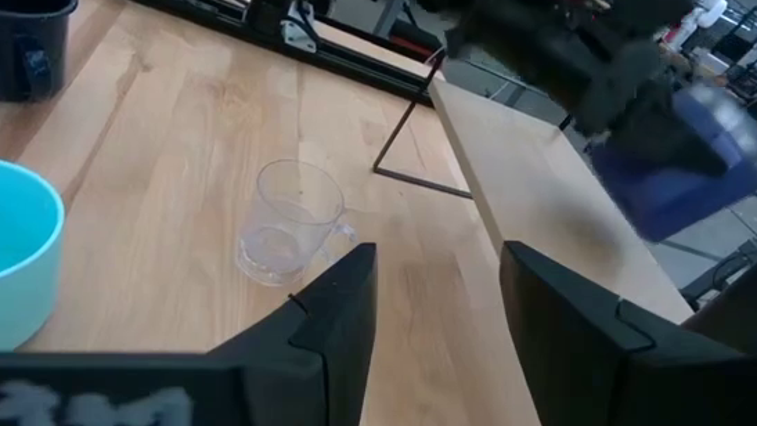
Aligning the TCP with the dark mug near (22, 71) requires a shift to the left.
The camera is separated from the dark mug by 37 centimeters.
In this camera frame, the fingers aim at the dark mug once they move up.
